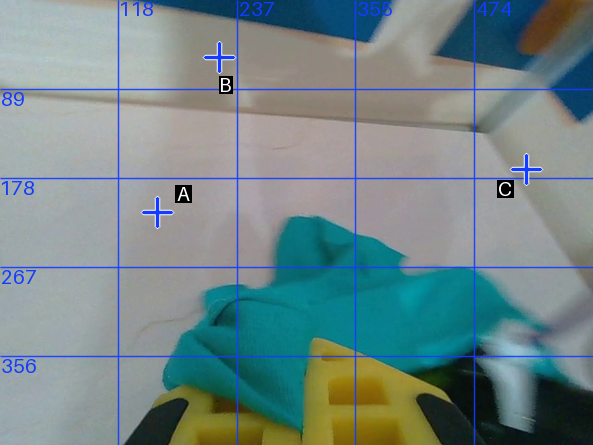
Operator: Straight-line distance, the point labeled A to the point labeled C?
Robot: Approximately 713mm.
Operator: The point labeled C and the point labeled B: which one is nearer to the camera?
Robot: The point labeled B.
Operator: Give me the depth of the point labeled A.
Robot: Approximately 401mm.
